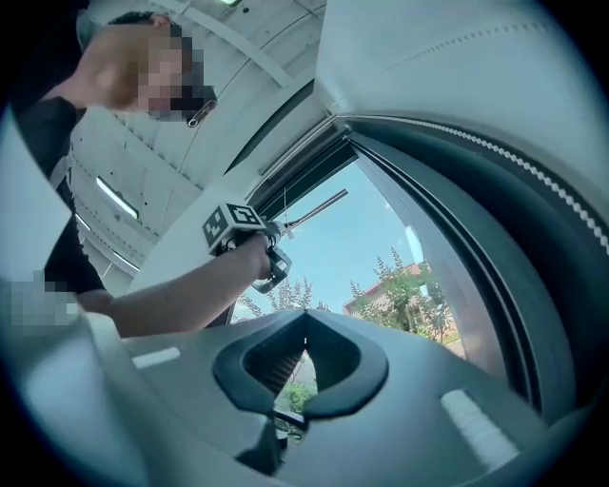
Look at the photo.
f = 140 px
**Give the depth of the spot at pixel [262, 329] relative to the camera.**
~7.2 centimetres

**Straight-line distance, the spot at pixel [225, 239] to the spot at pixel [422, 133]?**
~31.2 centimetres

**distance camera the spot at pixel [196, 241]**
~53.2 centimetres

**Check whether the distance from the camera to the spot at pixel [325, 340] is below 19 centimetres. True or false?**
true

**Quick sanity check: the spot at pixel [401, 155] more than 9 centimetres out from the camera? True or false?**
true

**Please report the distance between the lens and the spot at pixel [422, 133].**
~13.2 centimetres

